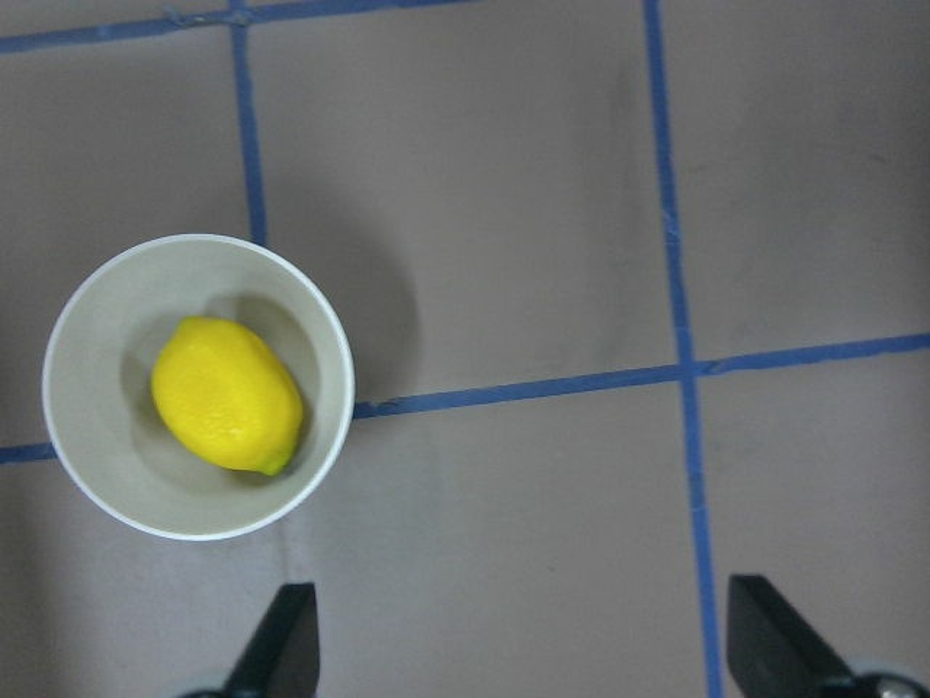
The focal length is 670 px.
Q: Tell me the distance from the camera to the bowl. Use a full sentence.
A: The bowl has a depth from the camera of 13.2 inches.
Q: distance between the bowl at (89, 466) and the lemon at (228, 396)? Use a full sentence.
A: Between the bowl and the lemon, the distance is 3.0 inches.
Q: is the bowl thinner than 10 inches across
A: Yes.
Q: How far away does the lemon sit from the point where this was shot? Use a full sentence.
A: Measured from the camera, the lemon is 13.4 inches away.
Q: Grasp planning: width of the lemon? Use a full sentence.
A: A gripper closing on the lemon needs an opening of about 3.3 inches.
